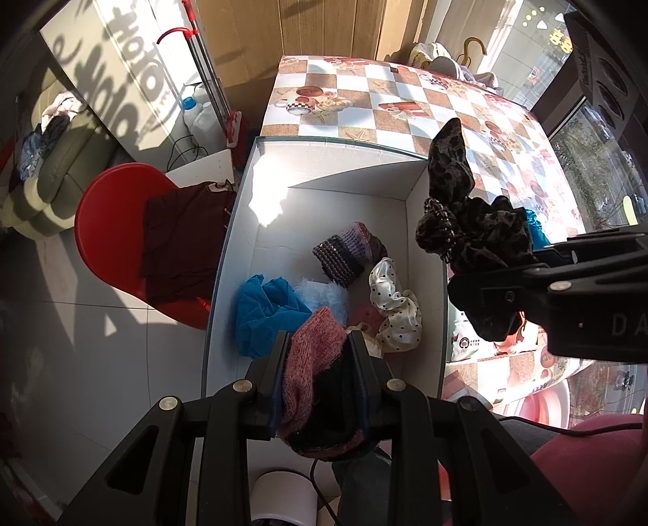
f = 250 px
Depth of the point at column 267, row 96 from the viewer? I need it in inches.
32 inches.
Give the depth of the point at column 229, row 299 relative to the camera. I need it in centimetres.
23 centimetres.
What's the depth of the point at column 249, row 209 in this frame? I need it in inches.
10 inches.
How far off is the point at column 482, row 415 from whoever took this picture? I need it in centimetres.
5 centimetres.
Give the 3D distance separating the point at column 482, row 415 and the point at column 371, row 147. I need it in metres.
0.27 metres.
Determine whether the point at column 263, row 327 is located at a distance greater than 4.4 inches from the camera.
Yes.
